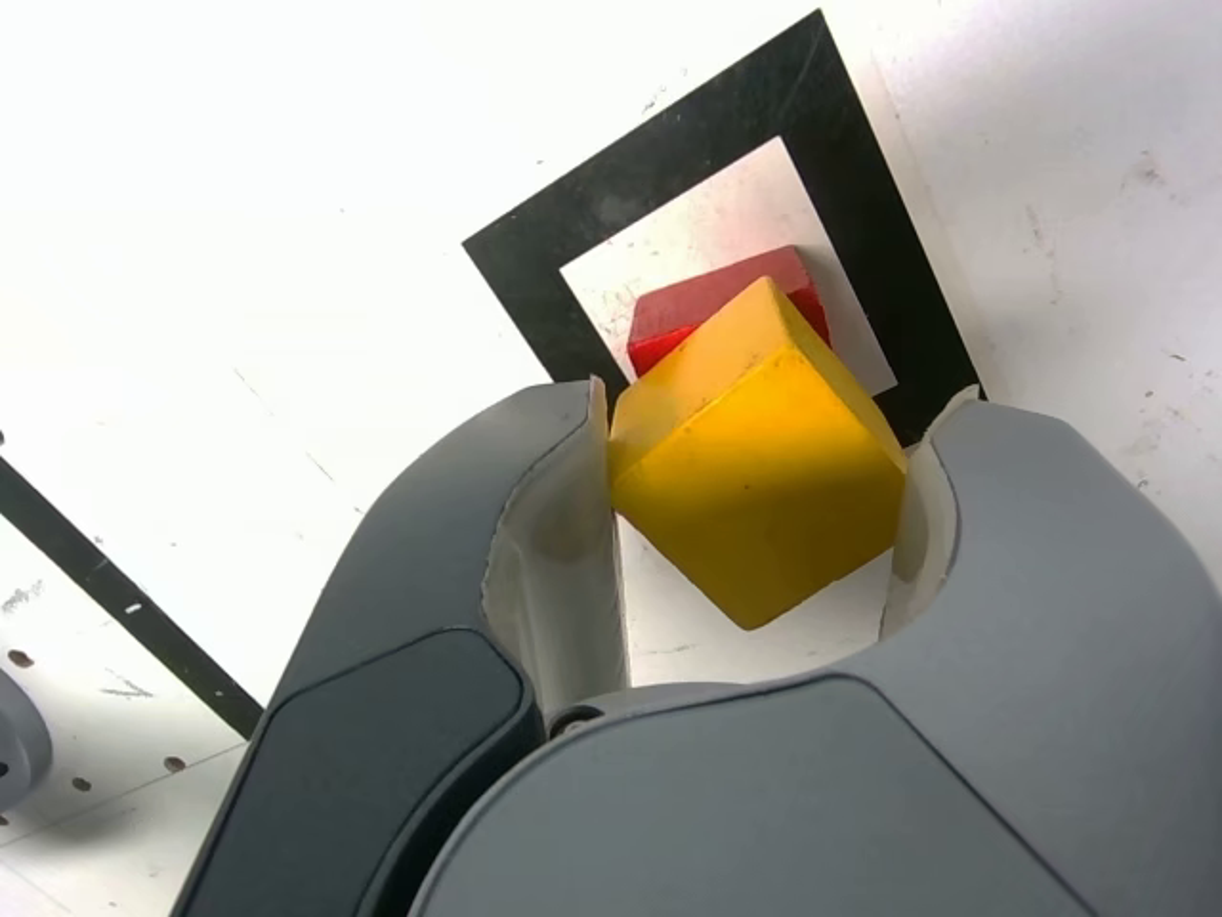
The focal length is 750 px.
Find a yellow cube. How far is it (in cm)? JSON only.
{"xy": [772, 459], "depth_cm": 11.4}
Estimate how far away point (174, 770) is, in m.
0.30
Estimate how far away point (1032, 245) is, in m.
0.17
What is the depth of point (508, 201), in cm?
18.2
